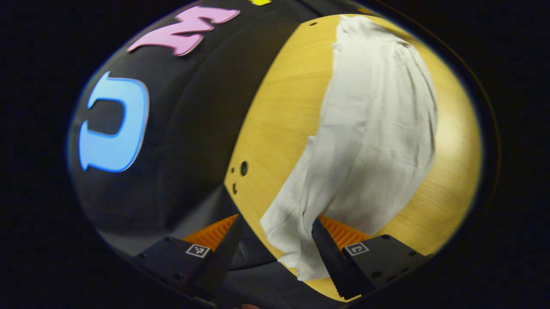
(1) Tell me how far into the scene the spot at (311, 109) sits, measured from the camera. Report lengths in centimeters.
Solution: ~28.5 cm
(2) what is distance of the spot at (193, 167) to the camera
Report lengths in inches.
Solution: ~18.3 in
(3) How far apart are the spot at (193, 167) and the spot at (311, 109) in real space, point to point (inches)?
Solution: ~18.4 in
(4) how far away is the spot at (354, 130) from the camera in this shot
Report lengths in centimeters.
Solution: ~18.5 cm
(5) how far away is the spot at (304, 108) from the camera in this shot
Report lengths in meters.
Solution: ~0.304 m
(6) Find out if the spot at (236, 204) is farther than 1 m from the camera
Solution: No
